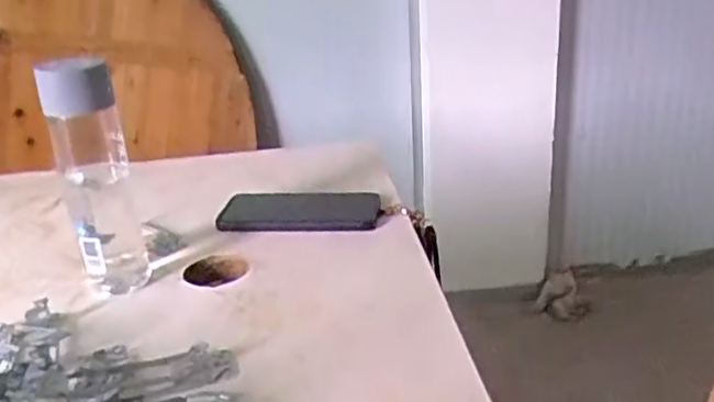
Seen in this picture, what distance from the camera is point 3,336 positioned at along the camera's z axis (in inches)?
20.84

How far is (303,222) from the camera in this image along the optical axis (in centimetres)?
67.0

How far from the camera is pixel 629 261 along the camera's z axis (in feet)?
5.548

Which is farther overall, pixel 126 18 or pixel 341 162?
pixel 126 18

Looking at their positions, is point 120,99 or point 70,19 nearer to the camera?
point 70,19

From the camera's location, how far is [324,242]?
642 millimetres

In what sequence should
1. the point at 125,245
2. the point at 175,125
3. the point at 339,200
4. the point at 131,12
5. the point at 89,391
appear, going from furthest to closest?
the point at 175,125 → the point at 131,12 → the point at 339,200 → the point at 125,245 → the point at 89,391

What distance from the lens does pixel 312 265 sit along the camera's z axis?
0.599 meters

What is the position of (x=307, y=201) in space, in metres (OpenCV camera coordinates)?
(-0.050, 0.001, 0.685)

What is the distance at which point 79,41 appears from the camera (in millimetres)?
1300

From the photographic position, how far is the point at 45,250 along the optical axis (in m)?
0.665

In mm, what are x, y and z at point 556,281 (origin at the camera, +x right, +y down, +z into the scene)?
(475, 192, 1627)

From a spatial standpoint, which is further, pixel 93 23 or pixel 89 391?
pixel 93 23

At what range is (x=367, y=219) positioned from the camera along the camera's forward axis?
666mm

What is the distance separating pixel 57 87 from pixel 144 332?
19.9cm

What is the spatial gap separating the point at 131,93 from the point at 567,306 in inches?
43.29

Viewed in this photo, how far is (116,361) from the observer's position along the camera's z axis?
0.489 m

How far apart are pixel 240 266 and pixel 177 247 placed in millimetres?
79

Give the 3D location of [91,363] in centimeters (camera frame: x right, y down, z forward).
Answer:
(-18.7, 11.4, 48.2)

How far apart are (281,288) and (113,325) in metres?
0.135

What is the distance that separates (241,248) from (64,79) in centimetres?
21.9

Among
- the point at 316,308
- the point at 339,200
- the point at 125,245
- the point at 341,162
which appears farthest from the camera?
the point at 341,162

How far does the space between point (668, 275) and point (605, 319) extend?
21.0 cm
